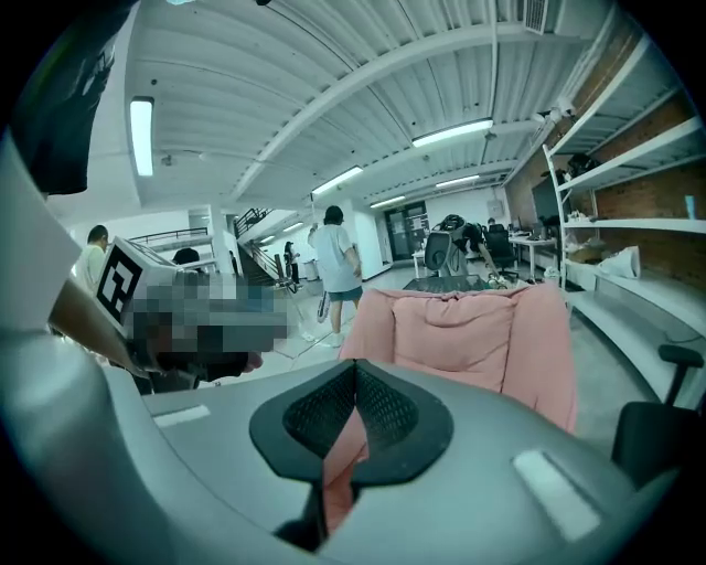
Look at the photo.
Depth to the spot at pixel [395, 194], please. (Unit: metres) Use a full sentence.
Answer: The estimated depth of the spot at pixel [395, 194] from the camera is 4.941 m.
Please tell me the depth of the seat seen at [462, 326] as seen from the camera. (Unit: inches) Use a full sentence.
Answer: From the viewpoint of this photo, the seat seen at [462, 326] is 15.8 in away.
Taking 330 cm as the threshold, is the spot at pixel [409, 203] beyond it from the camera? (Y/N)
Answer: Y.
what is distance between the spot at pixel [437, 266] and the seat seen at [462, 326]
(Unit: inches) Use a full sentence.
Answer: The segment joining the spot at pixel [437, 266] and the seat seen at [462, 326] has a length of 58.9 in.
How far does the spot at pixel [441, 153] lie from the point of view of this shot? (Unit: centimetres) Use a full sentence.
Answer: The distance between the lens and the spot at pixel [441, 153] is 303.6 cm.
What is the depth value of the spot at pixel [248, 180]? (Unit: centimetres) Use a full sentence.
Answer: The estimated depth of the spot at pixel [248, 180] from the camera is 252.9 cm.
